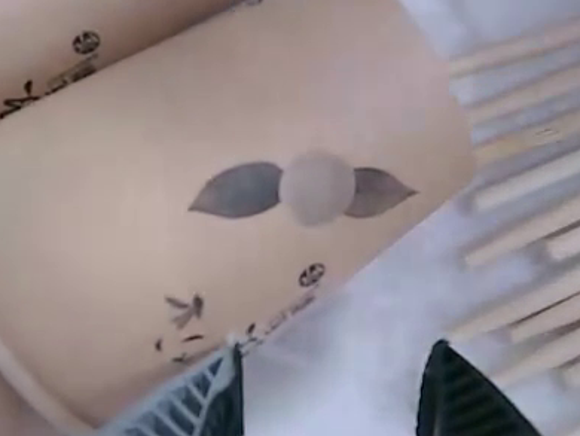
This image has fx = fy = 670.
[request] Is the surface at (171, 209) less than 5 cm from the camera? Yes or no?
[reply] No.
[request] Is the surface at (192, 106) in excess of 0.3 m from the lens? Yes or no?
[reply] No.
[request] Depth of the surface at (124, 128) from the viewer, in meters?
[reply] Maybe 0.116 m.
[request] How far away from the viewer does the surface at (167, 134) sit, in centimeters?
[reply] Approximately 11.5 cm.
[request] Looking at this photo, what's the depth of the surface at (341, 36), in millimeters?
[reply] Somewhere near 122 mm.
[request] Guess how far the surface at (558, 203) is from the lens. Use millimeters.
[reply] About 162 mm.
